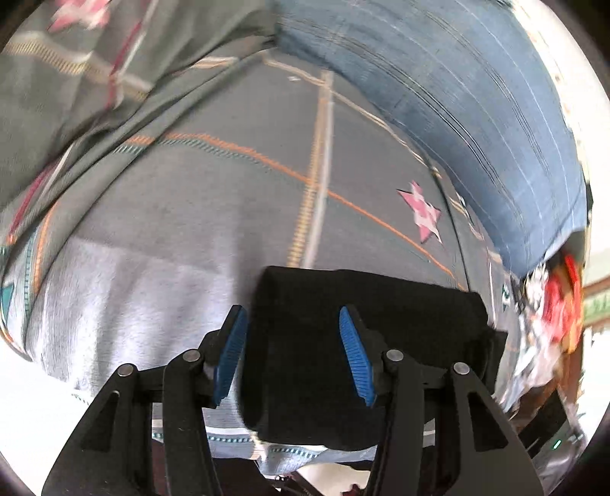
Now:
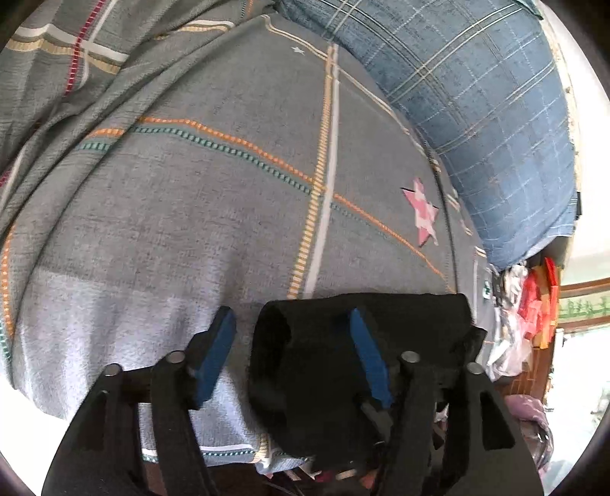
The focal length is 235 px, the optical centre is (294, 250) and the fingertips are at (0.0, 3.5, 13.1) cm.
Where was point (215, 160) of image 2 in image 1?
[224, 163]
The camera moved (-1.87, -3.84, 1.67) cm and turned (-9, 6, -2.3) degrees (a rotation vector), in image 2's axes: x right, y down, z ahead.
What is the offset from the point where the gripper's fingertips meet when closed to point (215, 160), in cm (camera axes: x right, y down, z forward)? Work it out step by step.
Same point in image 1: (224, 163)
Lens distortion: small
With the camera's turn undone = (224, 163) rotated by (9, -6, 2.3) degrees = (194, 110)
Parallax in y = 110 − 160 = -50 px
Pixels from centre = 110 − 250 = -140 px
Depth = (focal length × move down − pixels from centre × move ahead) ÷ parallax = (235 × (-3.84) − (-140) × 1.67) ÷ (-50) = (-902.4 − (-233.8)) ÷ (-50) = -668.6 ÷ (-50) = 13.4 cm
Right of the camera ≈ -4.9 cm
Down from the camera ≈ -5.6 cm
Offset = (right, down, depth) − fingertips = (-4.9, -5.6, 13.4) − (0.0, 3.5, 13.1) = (-4.9, -9.1, 0.3) cm
Between the fingers? no
